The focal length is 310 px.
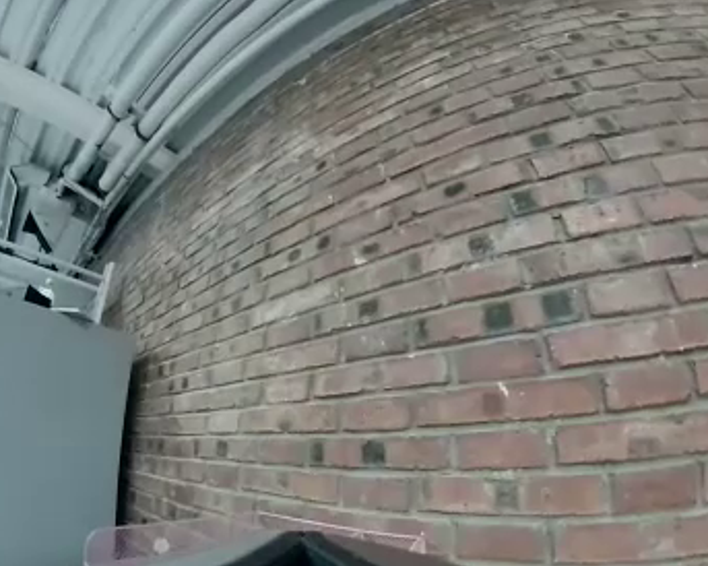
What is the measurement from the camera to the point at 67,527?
0.43 m

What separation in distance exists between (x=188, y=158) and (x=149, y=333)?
94.4cm

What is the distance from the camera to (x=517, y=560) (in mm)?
264

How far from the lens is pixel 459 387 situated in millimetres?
407

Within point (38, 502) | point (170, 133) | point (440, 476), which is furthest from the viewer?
point (170, 133)

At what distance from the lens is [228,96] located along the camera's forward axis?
141.6cm

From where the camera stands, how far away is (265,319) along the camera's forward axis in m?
0.66

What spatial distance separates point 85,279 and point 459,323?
165.3 cm

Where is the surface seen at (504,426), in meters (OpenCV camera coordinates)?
(0.198, 0.169, 0.356)

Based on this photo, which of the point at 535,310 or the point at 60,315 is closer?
the point at 535,310

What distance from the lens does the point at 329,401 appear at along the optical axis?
493mm

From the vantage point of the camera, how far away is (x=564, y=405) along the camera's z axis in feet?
1.10

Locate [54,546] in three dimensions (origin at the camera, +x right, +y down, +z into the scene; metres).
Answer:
(-0.769, 0.622, 0.376)

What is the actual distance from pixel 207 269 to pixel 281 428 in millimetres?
573

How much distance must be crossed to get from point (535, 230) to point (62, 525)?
122.6cm

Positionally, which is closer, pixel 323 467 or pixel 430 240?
pixel 323 467

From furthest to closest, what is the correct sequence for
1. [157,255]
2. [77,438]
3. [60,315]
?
[157,255], [60,315], [77,438]

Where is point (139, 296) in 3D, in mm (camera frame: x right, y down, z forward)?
(-884, 10, 1133)

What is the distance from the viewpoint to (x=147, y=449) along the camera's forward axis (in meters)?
0.70

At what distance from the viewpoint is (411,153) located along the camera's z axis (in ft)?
2.13

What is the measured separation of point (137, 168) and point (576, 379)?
1878mm

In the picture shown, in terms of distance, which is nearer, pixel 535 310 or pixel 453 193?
pixel 535 310

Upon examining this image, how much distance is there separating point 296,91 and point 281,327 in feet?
2.92
